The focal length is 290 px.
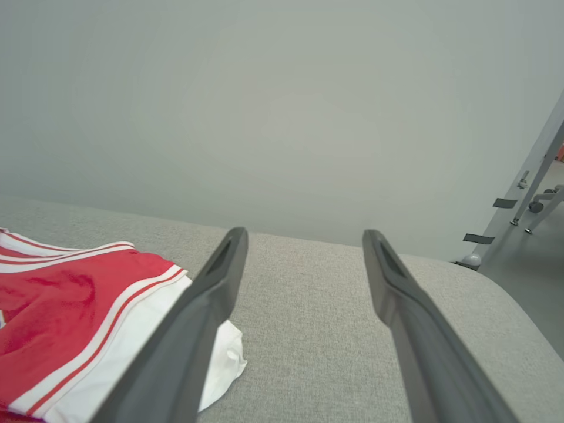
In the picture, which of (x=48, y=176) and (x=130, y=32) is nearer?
(x=130, y=32)

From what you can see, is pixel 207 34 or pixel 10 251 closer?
pixel 10 251

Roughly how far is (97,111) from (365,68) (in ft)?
1.674

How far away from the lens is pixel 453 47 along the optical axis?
441 millimetres

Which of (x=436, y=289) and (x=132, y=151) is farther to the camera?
(x=132, y=151)

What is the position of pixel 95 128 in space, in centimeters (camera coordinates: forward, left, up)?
(58.8, 37.6, 16.8)

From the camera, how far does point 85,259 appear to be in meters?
0.280

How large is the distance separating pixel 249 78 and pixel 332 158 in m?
0.211

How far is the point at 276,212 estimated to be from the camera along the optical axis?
0.640 m

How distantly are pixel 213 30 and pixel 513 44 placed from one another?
481mm

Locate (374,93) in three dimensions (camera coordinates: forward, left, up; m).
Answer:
(0.492, -0.161, 0.206)

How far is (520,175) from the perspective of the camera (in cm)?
53.2

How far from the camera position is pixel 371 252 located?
9.5cm

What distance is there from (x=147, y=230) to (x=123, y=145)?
30.9cm

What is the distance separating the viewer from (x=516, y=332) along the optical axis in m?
0.306

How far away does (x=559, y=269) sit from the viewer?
1111 mm

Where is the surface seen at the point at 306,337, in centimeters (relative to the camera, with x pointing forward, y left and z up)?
(26.1, -2.2, -11.5)

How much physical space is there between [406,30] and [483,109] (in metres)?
0.194

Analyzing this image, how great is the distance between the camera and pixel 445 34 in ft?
1.421

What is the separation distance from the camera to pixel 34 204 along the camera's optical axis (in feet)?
1.344

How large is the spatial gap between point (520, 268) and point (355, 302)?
118.2cm

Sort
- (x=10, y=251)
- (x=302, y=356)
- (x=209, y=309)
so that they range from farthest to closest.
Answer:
(x=10, y=251) > (x=302, y=356) > (x=209, y=309)

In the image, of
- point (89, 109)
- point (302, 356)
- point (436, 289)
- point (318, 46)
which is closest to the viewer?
point (302, 356)
